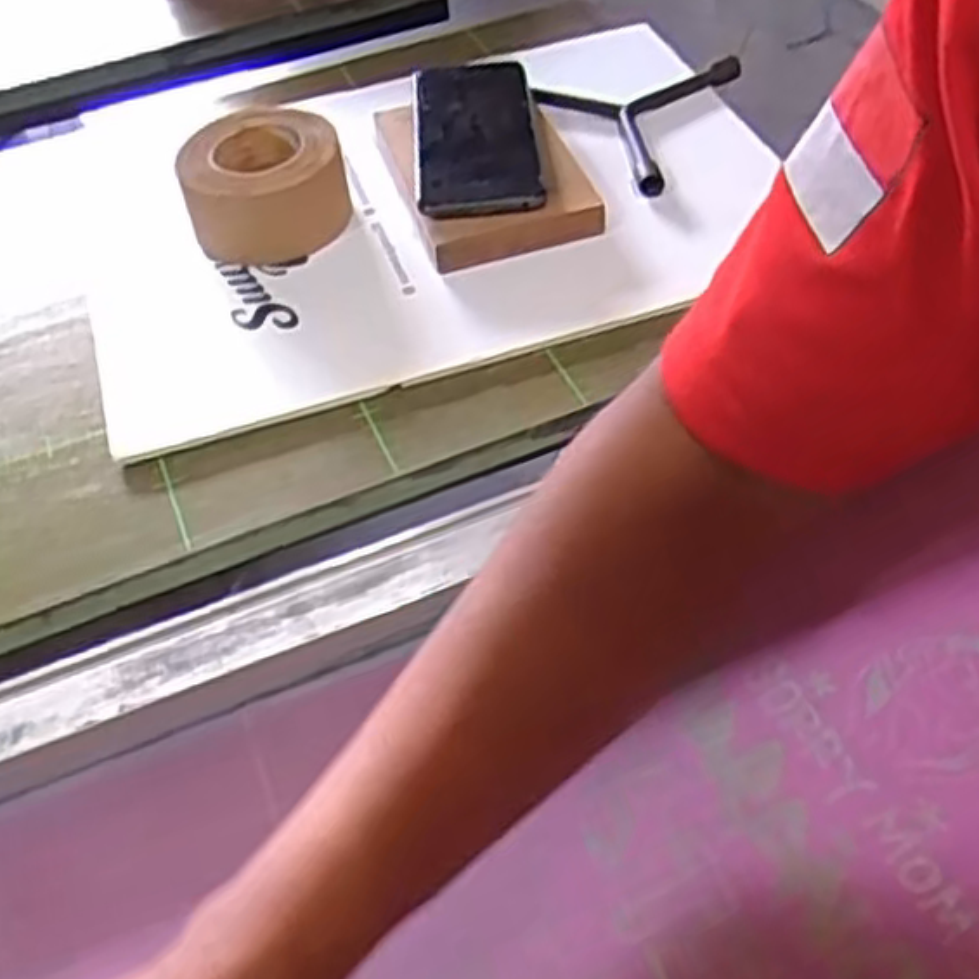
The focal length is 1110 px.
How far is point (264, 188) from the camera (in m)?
0.63
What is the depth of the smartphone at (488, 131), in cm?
67.5
